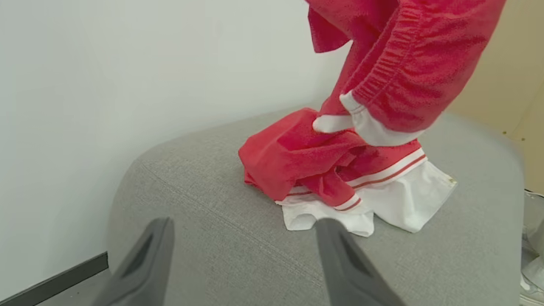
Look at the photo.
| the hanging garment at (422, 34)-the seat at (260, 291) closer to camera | hanging garment |
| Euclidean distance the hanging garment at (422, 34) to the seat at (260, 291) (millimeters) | 296 |
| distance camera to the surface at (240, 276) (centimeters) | 40 |
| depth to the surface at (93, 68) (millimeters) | 500 |
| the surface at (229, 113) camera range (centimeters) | 82 |
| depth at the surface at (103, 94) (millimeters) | 532 |
